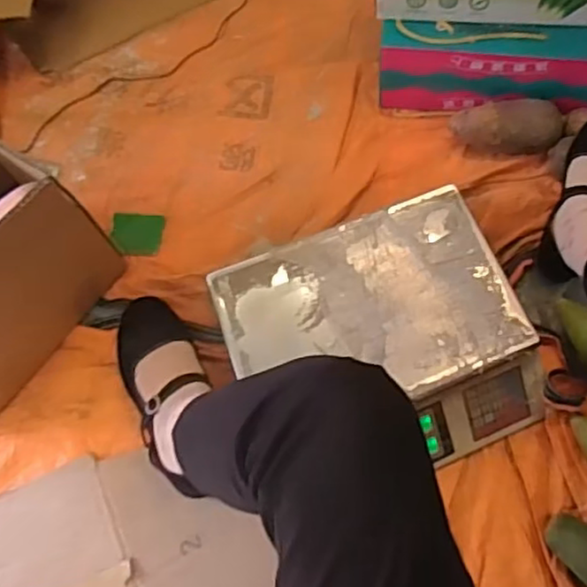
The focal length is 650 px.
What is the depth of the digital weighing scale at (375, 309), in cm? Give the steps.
Edges: (236, 376), (506, 276)
True span ≈ 34.8 cm
Span in the image = √((506 - 236)² + (376 - 276)²) = 288 px
Distance = focal length × true span / span in the image = 650 × 34.8 / 288 = 78.5 cm
